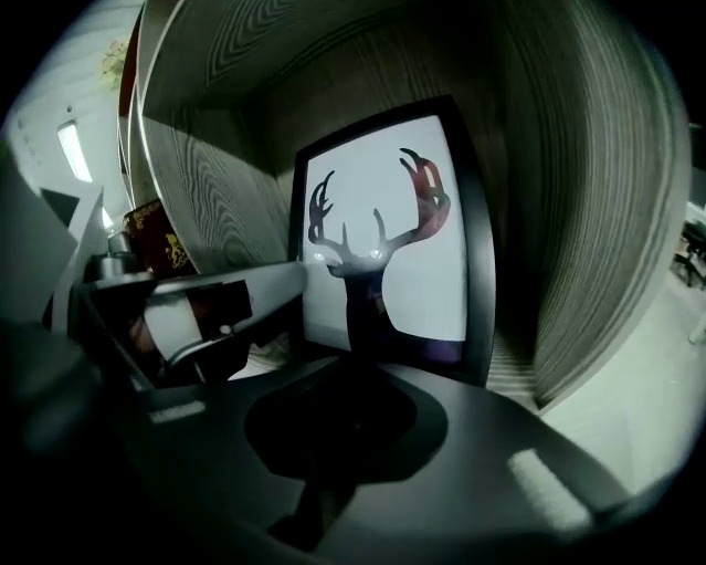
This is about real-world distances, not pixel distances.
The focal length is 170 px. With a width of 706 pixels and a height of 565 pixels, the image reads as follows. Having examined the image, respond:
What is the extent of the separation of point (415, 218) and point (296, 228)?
101 millimetres

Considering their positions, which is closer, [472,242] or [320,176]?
[472,242]

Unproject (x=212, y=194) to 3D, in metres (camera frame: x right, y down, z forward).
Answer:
(-0.133, -0.083, 0.118)

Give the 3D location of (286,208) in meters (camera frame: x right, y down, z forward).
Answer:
(-0.087, -0.096, 0.198)

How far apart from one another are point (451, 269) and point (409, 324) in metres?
0.045

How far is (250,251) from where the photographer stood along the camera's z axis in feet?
0.525

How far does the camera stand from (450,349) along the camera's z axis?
0.096 m

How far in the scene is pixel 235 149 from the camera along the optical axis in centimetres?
12.9

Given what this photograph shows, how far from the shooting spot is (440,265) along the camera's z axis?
98 millimetres

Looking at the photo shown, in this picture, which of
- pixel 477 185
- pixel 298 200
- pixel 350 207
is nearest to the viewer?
pixel 477 185

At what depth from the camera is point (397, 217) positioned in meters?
0.107

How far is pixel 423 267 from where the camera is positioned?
4.02 inches

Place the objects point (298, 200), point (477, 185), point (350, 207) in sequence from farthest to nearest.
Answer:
1. point (298, 200)
2. point (350, 207)
3. point (477, 185)

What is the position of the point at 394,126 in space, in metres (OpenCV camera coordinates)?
(0.034, -0.127, 0.103)

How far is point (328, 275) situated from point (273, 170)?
0.540 ft

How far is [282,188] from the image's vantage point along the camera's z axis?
184 mm

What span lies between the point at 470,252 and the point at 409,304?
0.051 metres

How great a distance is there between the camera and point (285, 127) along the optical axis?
0.136 meters

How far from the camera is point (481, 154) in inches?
3.61

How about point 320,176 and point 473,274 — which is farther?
point 320,176

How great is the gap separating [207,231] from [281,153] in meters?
0.122

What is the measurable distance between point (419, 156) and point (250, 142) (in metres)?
0.190

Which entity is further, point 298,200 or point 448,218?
point 298,200
